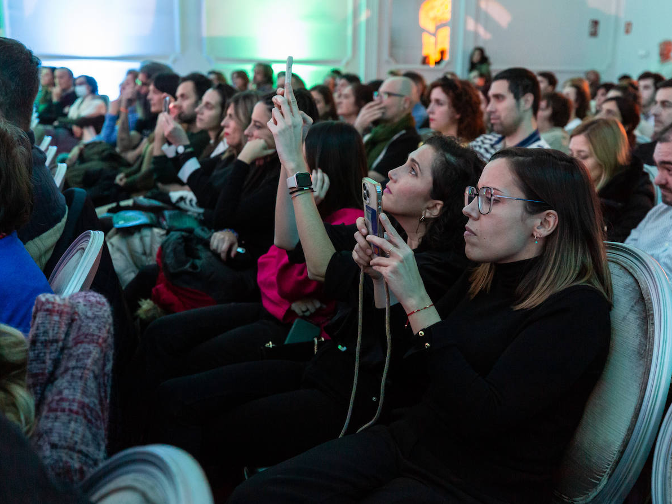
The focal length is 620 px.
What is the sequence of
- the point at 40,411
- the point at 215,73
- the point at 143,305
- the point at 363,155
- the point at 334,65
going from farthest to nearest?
the point at 334,65 > the point at 215,73 > the point at 143,305 > the point at 363,155 > the point at 40,411

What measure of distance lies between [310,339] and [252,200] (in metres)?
0.67

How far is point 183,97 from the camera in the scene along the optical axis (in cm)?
437

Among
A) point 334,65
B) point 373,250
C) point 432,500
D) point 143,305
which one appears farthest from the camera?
point 334,65

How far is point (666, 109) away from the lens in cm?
405

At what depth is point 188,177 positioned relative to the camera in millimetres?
3034

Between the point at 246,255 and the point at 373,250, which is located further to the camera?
the point at 246,255

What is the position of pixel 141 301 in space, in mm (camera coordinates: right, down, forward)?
(-824, 209, 2662)

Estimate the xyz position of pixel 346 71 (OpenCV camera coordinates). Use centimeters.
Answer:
(19, -302, 1043)

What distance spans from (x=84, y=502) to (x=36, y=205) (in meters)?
1.23

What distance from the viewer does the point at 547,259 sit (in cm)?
130

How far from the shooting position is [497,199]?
1334 mm

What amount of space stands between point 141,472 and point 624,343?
947mm

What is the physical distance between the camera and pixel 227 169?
2968mm

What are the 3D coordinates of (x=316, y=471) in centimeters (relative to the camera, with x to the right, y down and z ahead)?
(-4, 43, 122)

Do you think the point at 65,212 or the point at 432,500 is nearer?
the point at 432,500

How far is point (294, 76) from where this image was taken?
4208 millimetres

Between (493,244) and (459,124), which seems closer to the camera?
(493,244)

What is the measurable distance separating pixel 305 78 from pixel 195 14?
200cm

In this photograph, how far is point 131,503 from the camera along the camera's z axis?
0.73 meters

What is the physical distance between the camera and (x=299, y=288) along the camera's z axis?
2.02m

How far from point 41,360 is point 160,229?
7.59ft

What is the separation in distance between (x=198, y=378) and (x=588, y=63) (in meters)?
12.0
